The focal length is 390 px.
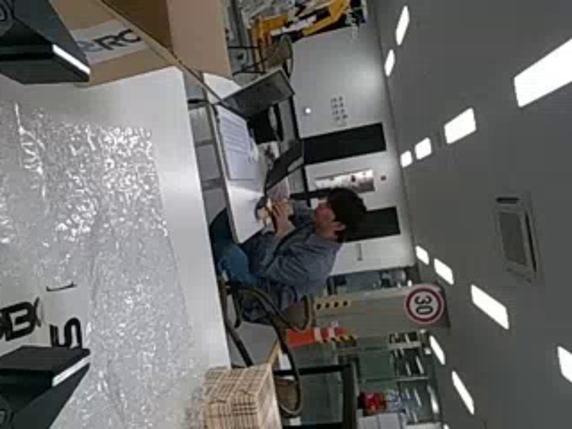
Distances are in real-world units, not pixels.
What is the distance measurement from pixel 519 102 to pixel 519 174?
0.70 m

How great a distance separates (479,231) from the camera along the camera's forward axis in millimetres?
4844

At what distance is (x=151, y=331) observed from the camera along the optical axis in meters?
0.39

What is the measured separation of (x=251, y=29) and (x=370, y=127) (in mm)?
2974

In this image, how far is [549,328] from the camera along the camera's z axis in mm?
3612

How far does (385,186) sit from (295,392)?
6.47 m

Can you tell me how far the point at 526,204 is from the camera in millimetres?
3635

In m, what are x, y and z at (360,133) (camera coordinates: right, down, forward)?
(1.433, -1.586, 7.604)

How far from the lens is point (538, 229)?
11.563 feet

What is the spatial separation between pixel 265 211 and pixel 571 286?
2957 mm

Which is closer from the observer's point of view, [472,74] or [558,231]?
[558,231]

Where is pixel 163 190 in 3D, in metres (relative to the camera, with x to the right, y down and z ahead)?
(-0.168, -0.033, 0.524)

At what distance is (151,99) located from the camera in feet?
1.75

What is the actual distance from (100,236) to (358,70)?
786.8cm

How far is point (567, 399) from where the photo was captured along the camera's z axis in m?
3.51

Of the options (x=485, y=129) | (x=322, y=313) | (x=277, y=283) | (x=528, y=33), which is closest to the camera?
(x=277, y=283)

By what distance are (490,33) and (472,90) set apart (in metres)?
0.71

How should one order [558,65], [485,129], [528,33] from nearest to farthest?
[558,65] < [528,33] < [485,129]

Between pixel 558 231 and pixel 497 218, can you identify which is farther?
pixel 497 218

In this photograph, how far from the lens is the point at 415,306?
4757 millimetres

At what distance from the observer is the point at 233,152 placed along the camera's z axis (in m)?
1.30

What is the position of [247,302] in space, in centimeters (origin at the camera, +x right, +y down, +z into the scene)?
(-20.3, 46.3, 202.8)

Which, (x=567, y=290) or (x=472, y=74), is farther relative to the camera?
(x=472, y=74)
